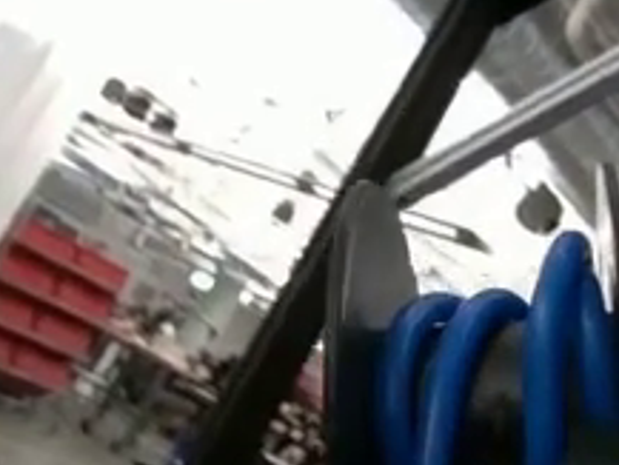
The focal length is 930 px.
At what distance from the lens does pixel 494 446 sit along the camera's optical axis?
109 millimetres

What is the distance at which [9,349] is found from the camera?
535.6cm

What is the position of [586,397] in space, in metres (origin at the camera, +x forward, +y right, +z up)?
(0.098, 0.030, -0.018)

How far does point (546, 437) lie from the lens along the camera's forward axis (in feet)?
0.318

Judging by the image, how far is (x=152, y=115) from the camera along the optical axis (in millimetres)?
5452

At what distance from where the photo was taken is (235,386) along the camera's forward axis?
0.637 metres

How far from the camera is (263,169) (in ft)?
17.525

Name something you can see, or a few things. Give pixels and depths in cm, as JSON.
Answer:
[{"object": "small black reel", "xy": [363, 375], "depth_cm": 11.3}]

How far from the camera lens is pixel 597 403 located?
0.097 meters

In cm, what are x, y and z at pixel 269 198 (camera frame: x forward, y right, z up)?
(538.5, -19.5, 18.5)

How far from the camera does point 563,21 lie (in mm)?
3209

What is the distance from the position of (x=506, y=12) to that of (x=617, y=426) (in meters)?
0.645

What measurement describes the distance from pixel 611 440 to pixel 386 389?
31mm
